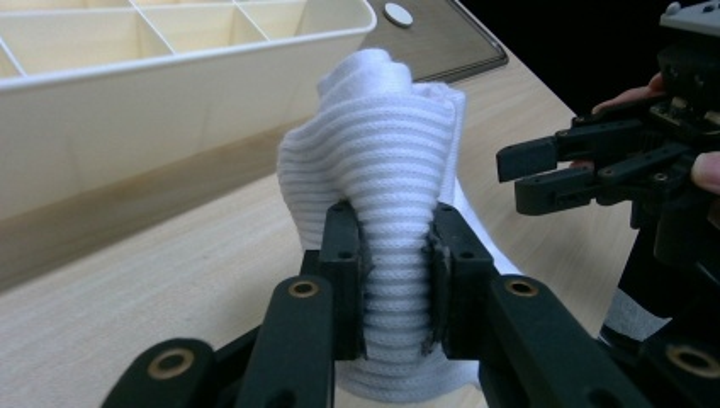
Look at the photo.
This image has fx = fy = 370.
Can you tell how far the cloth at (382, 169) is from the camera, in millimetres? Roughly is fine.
92 mm
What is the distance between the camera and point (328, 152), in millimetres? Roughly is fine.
97 mm
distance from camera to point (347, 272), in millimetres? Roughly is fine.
75 mm
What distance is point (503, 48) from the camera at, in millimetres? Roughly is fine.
520 mm
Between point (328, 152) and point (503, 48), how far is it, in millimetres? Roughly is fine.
516 mm
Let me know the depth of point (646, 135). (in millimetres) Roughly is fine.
219 mm
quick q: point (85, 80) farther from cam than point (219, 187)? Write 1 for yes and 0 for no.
0
